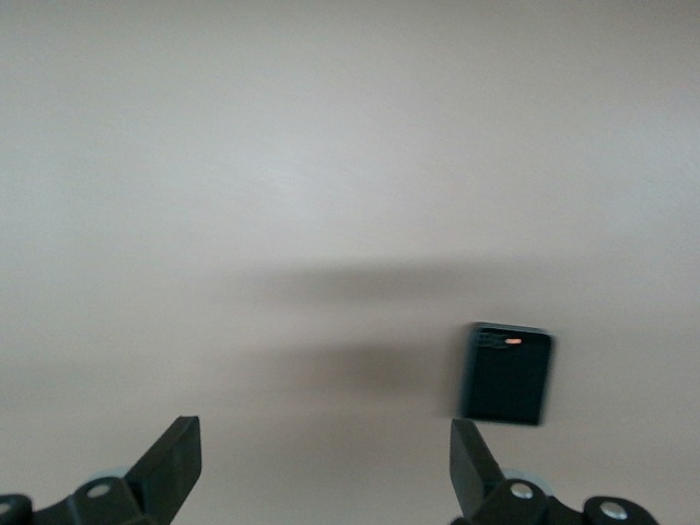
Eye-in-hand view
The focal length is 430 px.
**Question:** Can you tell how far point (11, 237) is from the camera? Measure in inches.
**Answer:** Depth: 13.8 inches.

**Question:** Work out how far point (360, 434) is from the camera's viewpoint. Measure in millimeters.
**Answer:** Close to 378 millimeters.

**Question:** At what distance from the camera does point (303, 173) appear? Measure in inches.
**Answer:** Somewhere near 13.8 inches.

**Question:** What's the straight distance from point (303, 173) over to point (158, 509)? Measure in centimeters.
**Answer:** I get 27.5 centimeters.

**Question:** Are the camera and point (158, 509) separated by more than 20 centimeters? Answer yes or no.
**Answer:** No.

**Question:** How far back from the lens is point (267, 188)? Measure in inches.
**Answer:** 13.8 inches, roughly.

